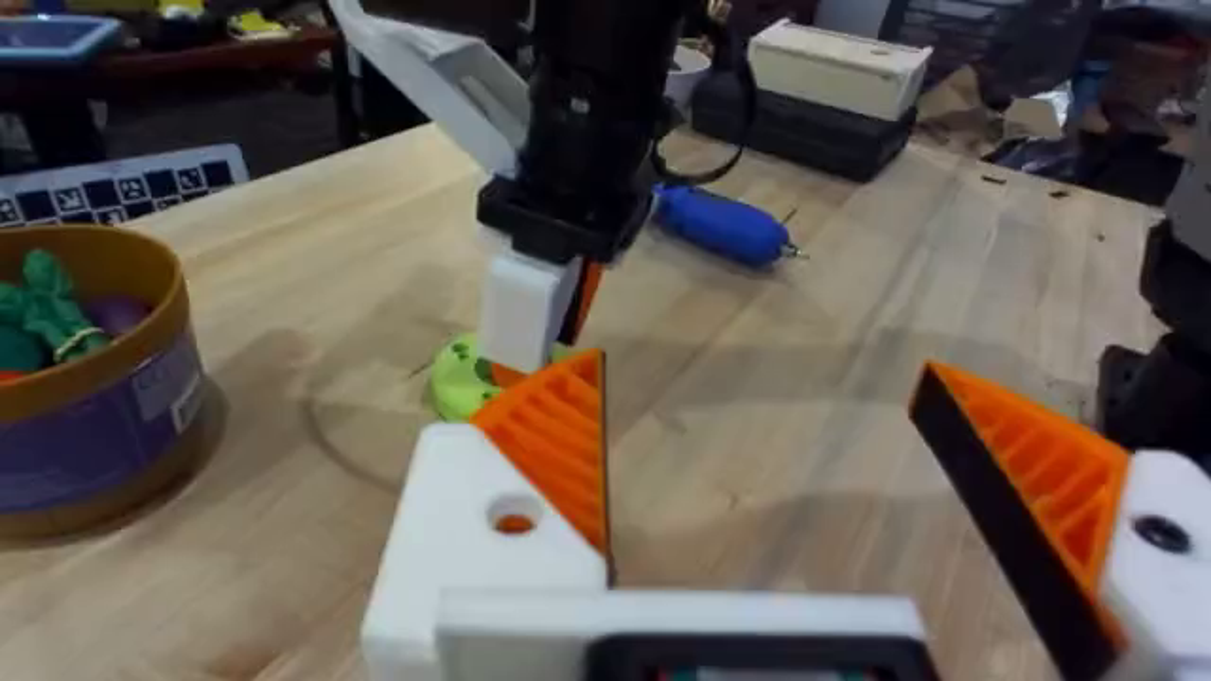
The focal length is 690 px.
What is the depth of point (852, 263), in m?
0.609
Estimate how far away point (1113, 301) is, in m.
0.596
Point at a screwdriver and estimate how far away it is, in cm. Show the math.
Location: (719, 226)
Opposite edges: (713, 252), (732, 201)
Apparent size = sqrt((732 - 713)^2 + (252 - 201)^2) = 54 px
Real size: about 4.6 cm
Depth = focal length * real size / apparent size = 690 * 4.6 / 54 = 58.8 cm
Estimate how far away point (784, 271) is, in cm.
58.7
